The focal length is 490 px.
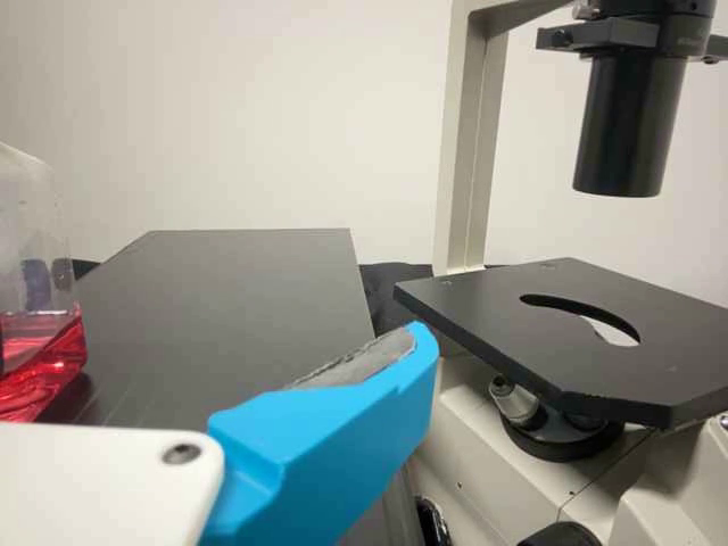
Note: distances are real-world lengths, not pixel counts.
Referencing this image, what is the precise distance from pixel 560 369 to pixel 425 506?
0.15 metres

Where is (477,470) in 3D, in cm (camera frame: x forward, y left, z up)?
(35.5, -8.0, -14.1)

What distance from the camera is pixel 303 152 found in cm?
102.8

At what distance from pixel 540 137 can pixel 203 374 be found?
93.1cm

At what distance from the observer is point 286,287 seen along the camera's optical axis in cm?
43.3

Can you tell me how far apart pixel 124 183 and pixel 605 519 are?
103.0 cm

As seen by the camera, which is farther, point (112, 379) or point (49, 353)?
point (112, 379)

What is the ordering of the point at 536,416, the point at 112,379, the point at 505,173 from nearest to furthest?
the point at 112,379, the point at 536,416, the point at 505,173

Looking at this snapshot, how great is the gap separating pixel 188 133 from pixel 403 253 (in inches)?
20.17

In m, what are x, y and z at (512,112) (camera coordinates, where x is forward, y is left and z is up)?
(1.009, -0.299, 0.324)

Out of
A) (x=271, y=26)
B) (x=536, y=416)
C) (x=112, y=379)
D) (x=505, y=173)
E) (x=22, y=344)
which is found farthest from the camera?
(x=505, y=173)

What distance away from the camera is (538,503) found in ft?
0.98

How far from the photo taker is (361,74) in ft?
3.25

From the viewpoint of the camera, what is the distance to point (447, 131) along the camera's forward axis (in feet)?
1.31

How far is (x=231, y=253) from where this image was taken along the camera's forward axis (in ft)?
1.75

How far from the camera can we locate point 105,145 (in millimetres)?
1002

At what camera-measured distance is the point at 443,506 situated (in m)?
0.39

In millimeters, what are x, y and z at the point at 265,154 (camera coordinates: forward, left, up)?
(1024, 205, 243)

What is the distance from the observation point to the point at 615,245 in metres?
1.10

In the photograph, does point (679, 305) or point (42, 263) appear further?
point (679, 305)

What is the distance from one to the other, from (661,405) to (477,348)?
9.2 centimetres

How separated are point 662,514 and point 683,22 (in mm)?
238

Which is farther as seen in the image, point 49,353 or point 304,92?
point 304,92
